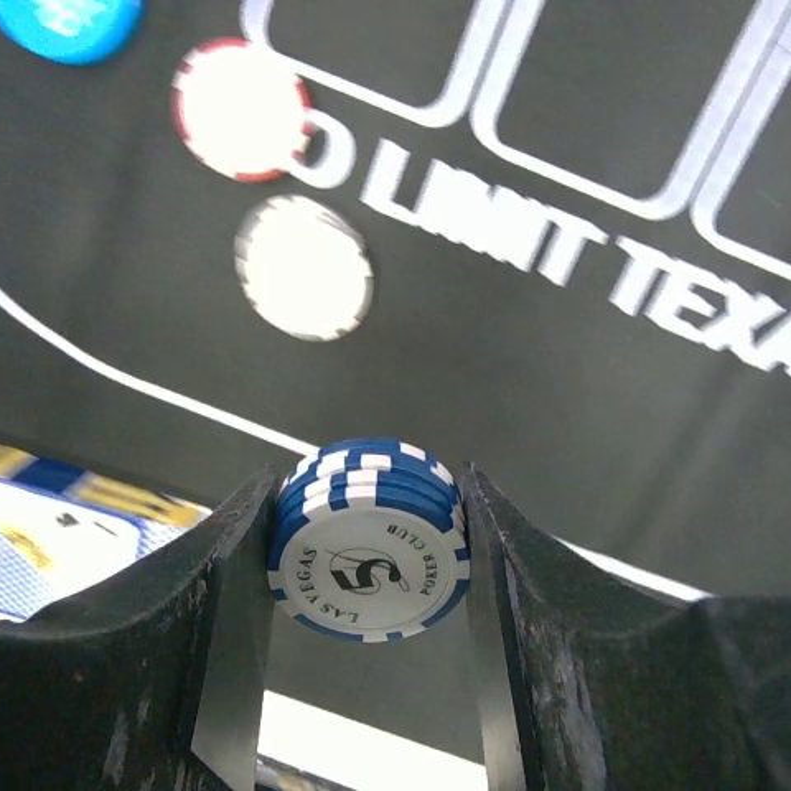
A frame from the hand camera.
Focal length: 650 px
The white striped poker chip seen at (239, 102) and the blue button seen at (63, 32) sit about 0.061 m from each other.
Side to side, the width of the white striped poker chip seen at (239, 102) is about 0.044 m.
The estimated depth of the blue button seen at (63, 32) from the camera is 0.203 m.
